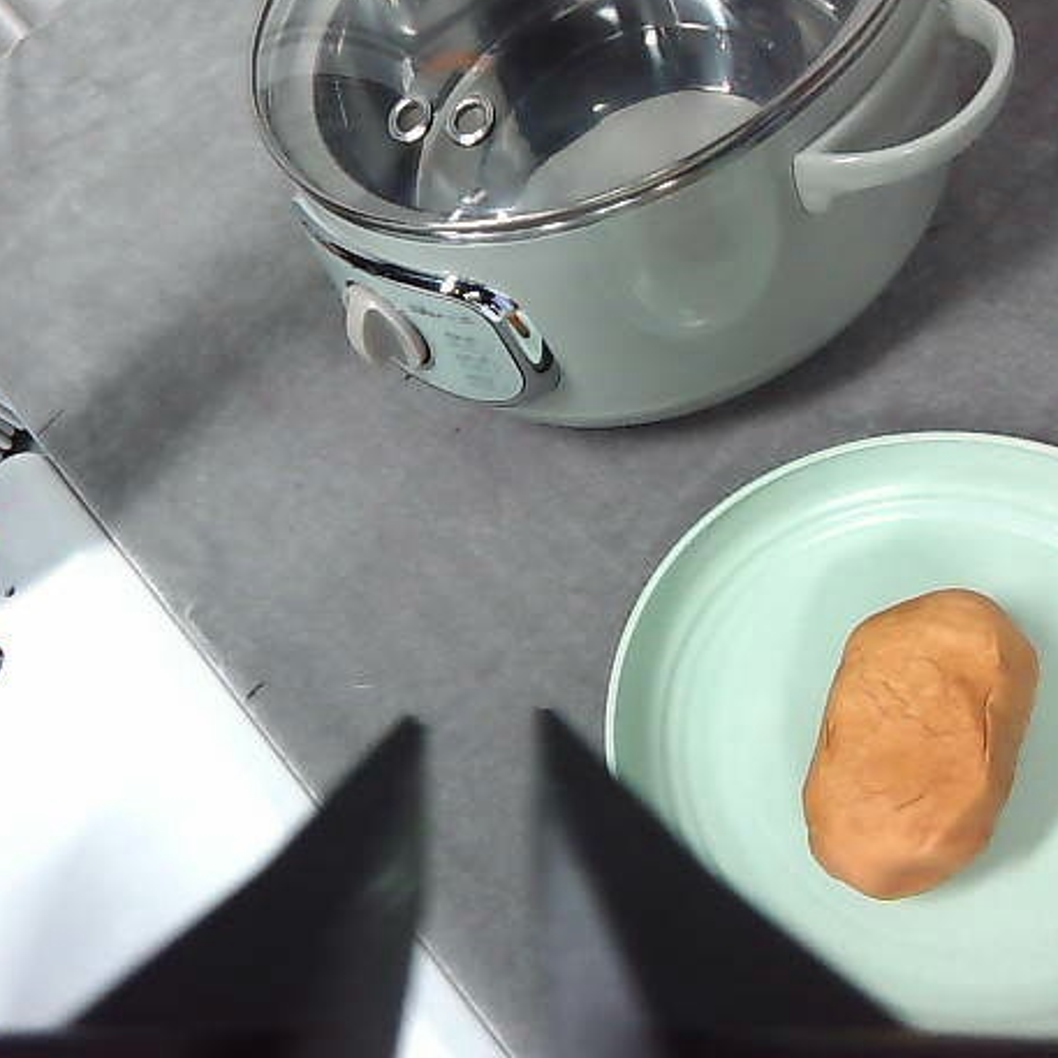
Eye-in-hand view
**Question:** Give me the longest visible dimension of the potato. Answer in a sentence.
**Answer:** My estimate is 9.0 cm.

